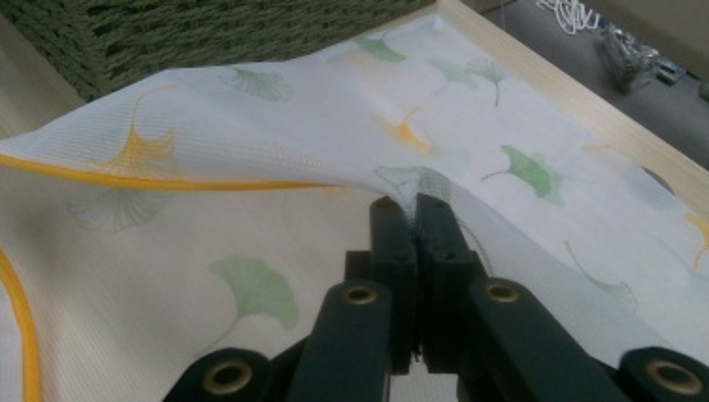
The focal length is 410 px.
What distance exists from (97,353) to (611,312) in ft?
0.960

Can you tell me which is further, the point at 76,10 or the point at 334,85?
the point at 334,85

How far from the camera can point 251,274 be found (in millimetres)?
229

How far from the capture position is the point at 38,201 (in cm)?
22.8

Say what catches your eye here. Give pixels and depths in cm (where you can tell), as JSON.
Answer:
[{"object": "mesh bag", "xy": [253, 163]}, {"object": "basket wall", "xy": [206, 21], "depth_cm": 26.1}]

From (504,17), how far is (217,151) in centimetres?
211.5

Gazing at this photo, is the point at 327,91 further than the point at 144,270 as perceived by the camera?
Yes

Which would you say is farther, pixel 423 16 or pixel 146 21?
pixel 423 16

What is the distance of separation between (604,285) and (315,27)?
0.294 meters

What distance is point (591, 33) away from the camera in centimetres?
202.6

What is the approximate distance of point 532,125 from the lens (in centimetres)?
36.1

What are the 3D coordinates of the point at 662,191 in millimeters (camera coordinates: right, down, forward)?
(269, -8, 345)

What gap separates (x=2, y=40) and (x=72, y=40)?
10.5 cm

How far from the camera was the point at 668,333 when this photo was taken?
0.858 feet

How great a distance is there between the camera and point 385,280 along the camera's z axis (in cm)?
7.8

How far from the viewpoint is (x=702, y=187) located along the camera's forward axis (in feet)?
1.185

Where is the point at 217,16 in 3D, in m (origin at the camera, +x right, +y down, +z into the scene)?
(-0.087, -0.118, 0.264)

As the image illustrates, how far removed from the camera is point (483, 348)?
0.062 metres
